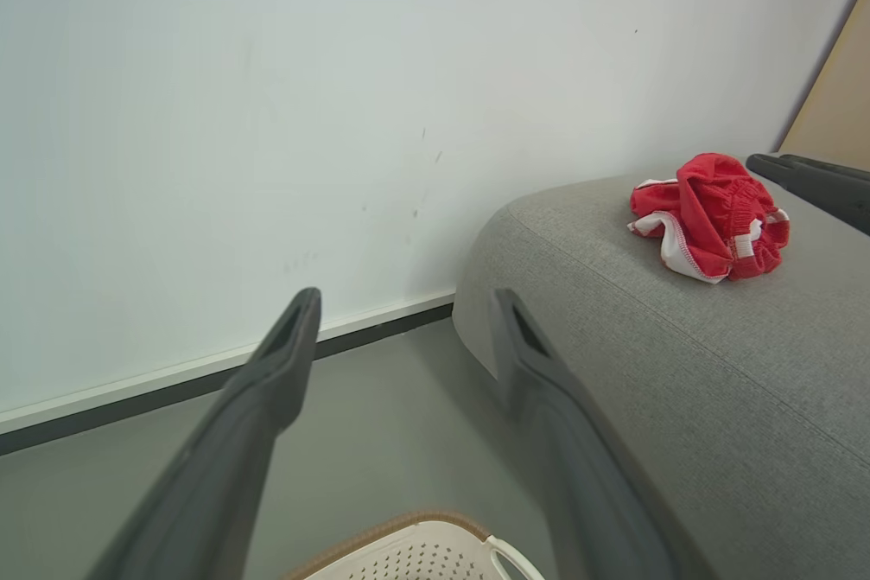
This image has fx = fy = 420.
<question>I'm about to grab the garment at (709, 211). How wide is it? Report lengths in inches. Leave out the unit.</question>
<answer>5.2</answer>
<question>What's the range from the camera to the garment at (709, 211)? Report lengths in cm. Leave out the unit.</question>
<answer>41.7</answer>
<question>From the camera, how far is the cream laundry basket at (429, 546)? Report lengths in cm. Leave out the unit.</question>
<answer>41.2</answer>
